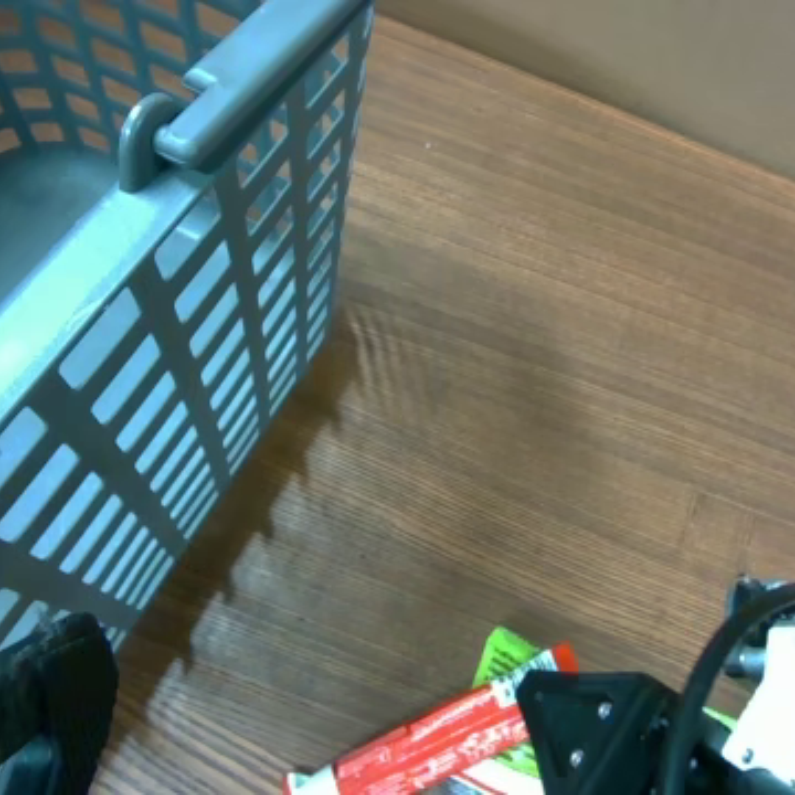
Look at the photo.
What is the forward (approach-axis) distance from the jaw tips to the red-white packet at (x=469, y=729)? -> 162 millimeters more.
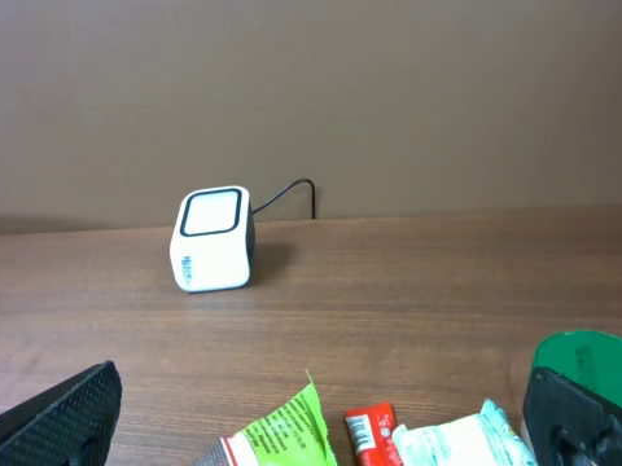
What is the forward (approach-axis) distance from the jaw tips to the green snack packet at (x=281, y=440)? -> 114 millimeters more.
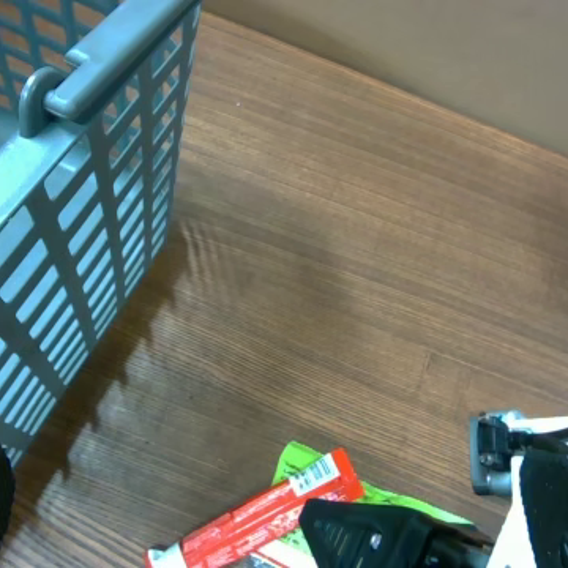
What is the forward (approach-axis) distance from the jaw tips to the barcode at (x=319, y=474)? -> 182 millimeters more.
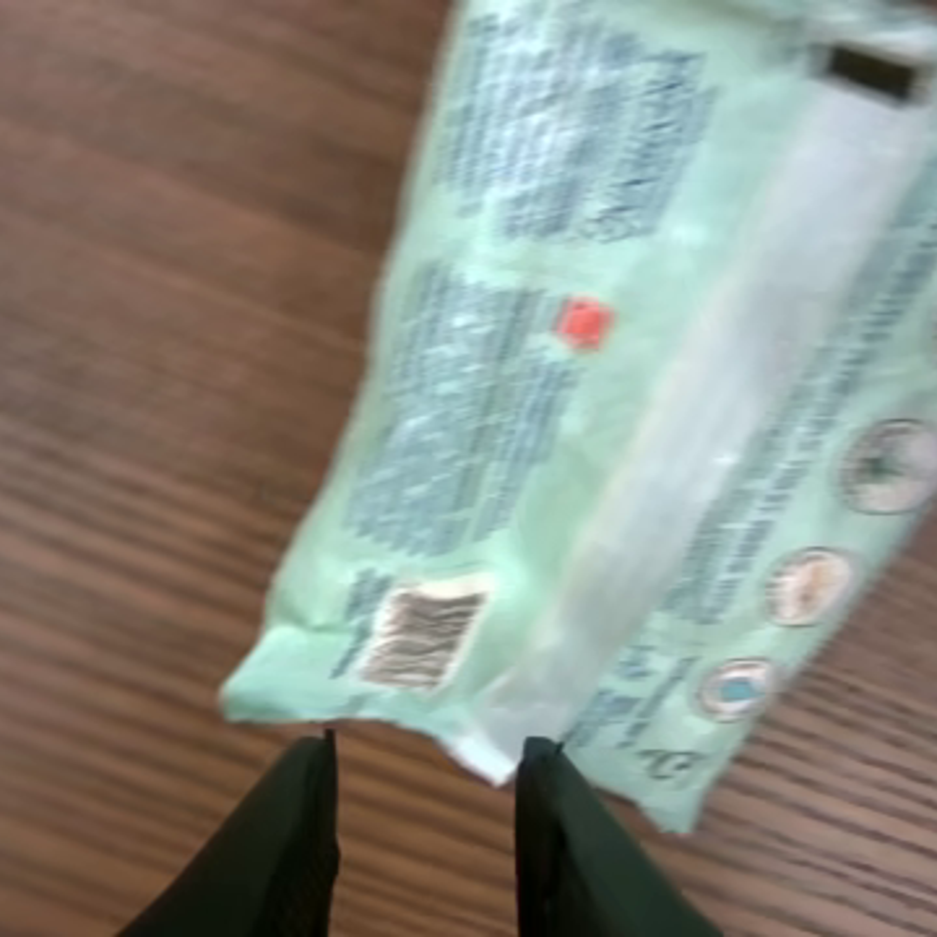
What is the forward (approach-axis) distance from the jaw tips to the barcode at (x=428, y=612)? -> 37 millimeters more.
